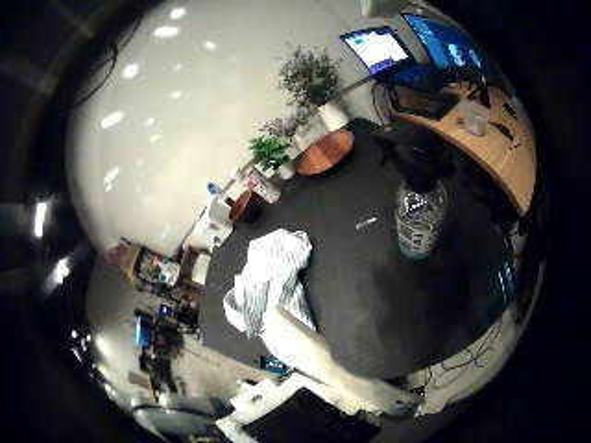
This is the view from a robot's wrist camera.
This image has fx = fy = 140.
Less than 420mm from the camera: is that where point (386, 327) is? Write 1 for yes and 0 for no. 1
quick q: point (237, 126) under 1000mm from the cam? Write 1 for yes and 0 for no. 1
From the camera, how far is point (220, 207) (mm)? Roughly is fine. 846mm
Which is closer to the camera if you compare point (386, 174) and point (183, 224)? point (386, 174)
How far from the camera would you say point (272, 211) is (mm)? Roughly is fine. 610mm
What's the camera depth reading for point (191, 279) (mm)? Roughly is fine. 1190mm
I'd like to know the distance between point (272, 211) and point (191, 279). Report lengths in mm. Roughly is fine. 1328mm
